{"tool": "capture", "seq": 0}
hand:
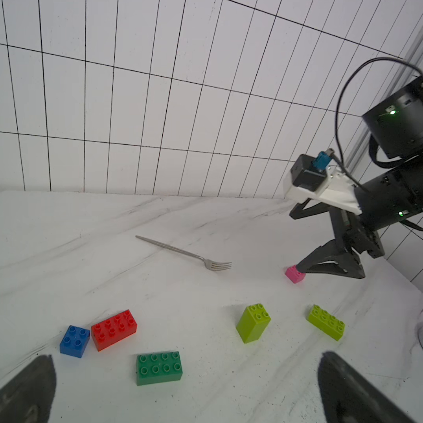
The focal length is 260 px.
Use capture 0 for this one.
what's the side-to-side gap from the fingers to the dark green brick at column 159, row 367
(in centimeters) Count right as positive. -3.0
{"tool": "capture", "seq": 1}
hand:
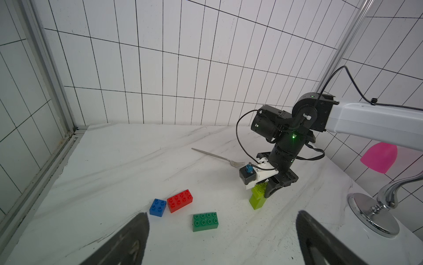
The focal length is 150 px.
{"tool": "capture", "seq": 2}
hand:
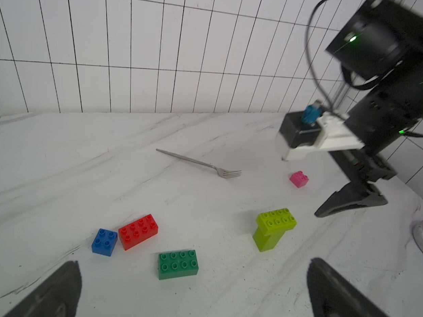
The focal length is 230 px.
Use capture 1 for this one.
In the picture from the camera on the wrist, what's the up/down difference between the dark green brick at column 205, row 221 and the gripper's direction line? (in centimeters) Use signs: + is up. -26.2
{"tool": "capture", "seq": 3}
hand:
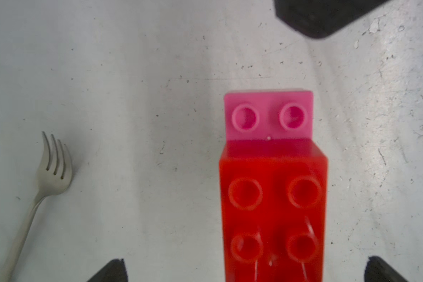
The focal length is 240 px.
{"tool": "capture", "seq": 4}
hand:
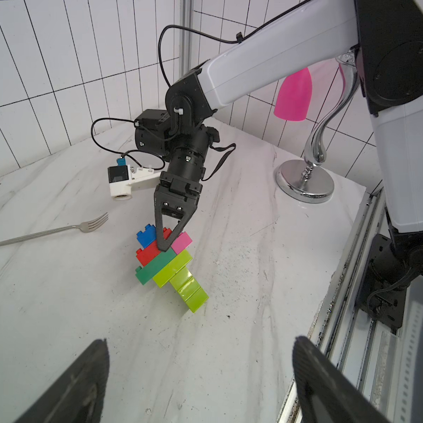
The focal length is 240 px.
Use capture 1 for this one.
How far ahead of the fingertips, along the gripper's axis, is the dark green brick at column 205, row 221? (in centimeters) 17.3
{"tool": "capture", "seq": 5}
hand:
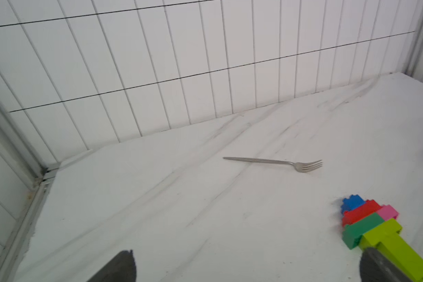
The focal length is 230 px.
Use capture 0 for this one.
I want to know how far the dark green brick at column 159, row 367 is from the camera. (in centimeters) 37.1
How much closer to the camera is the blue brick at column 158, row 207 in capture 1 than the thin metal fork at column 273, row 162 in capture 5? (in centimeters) 13.5
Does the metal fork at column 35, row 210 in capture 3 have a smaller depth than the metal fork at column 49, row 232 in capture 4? yes
